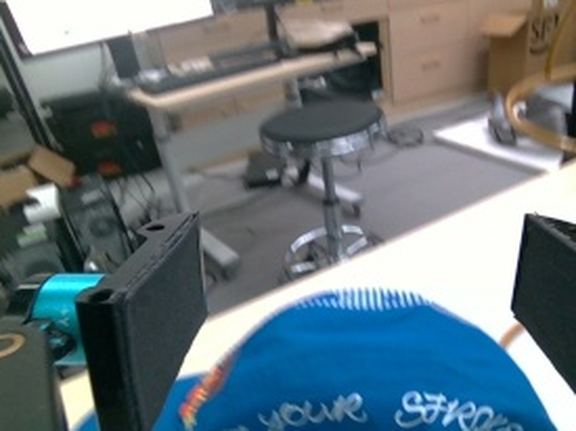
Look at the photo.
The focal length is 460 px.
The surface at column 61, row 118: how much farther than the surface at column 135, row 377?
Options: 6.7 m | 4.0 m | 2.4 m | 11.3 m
2.4 m
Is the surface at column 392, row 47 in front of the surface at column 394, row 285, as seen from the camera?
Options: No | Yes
No
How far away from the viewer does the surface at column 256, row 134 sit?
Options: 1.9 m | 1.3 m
1.9 m
